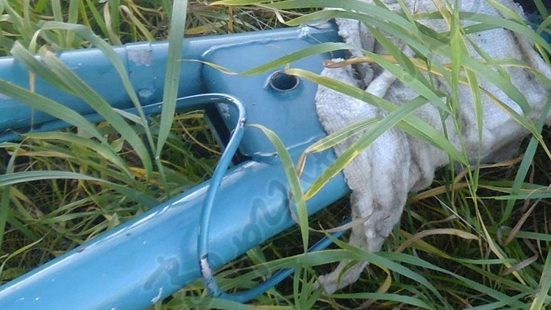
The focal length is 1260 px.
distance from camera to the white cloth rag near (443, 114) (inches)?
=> Estimated at 37.9 inches.
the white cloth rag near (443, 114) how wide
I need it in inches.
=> That'd be about 6.7 inches.
